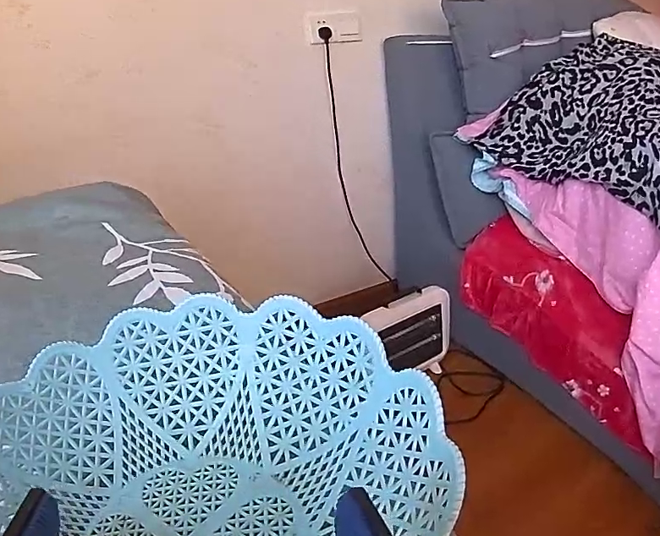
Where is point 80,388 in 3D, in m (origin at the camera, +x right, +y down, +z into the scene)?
(-0.123, 0.058, 0.232)

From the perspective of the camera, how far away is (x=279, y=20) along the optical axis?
1.298 m

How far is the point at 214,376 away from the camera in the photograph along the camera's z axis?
0.246 m

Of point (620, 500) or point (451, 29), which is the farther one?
point (451, 29)

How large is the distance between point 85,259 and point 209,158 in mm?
919

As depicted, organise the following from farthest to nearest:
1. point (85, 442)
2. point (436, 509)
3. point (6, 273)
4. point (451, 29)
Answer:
point (451, 29) > point (6, 273) > point (85, 442) > point (436, 509)

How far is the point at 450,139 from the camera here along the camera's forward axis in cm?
142.4

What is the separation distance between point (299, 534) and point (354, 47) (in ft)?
4.803

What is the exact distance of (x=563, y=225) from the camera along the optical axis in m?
1.186

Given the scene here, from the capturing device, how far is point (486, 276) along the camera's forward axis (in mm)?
1358

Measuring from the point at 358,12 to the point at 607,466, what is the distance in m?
1.372

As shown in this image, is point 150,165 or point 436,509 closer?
point 436,509

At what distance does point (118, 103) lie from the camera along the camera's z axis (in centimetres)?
114.7

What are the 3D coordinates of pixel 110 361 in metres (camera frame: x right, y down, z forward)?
(-0.109, 0.046, 0.241)

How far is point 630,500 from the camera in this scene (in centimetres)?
102.7

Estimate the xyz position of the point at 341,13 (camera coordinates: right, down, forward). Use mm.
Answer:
(74, -734, 1386)

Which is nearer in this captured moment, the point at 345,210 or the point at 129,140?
the point at 129,140

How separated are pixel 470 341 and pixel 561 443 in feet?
1.344

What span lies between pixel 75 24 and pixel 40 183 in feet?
1.323

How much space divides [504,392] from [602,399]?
346 mm

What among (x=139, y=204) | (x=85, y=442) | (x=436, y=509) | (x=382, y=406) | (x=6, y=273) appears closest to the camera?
(x=436, y=509)

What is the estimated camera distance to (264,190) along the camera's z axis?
56.62 inches

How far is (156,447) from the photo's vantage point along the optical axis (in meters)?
0.234
